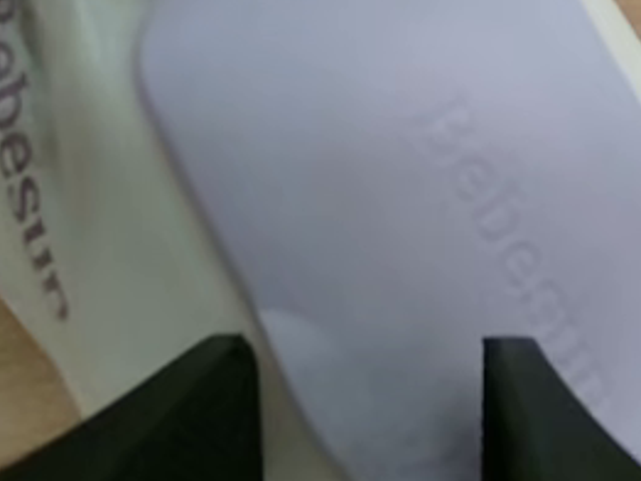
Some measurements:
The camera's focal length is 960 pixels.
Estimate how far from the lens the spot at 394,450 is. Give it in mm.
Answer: approx. 131 mm
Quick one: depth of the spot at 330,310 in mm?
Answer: approx. 130 mm
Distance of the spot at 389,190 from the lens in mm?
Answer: approx. 135 mm
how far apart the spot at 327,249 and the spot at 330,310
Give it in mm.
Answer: approx. 8 mm
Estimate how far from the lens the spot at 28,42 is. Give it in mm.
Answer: approx. 138 mm
